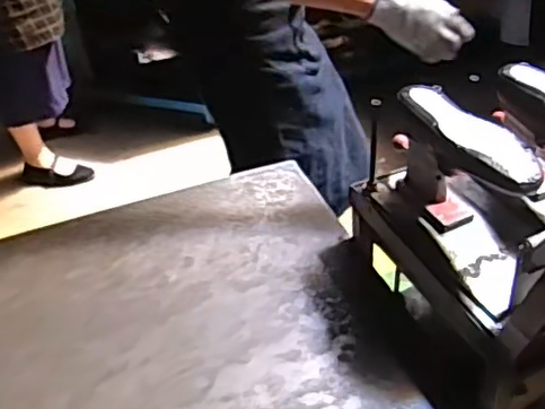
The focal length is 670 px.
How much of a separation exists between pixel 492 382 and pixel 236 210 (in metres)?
0.57

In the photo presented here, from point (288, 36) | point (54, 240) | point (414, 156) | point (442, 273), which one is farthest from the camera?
point (288, 36)

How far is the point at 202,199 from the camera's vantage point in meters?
1.28

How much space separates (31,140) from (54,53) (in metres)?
0.31

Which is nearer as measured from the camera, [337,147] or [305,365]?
[305,365]

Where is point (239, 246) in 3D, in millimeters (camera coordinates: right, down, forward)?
(-46, 68, 1149)

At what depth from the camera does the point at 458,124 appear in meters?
0.90

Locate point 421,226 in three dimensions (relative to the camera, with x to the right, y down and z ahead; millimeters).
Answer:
(226, 34, 1001)

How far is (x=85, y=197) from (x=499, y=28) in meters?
1.61

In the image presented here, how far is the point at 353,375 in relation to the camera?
3.041 ft

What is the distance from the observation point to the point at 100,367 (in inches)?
38.64

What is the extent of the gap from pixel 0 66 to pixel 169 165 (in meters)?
0.61

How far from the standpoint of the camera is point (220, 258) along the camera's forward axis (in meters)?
1.13

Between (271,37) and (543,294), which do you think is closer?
(543,294)

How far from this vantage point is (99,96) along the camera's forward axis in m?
2.82

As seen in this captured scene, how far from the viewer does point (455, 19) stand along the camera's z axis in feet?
3.51

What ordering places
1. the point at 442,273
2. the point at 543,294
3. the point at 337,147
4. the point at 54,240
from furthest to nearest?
the point at 337,147, the point at 54,240, the point at 442,273, the point at 543,294

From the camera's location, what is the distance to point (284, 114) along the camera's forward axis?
1.44 metres

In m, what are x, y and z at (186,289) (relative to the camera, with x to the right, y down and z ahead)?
(-0.120, 0.127, 1.087)

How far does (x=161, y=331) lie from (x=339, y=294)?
0.26 m

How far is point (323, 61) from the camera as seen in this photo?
1498mm

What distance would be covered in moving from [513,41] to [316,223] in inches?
61.26

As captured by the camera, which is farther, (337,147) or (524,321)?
(337,147)
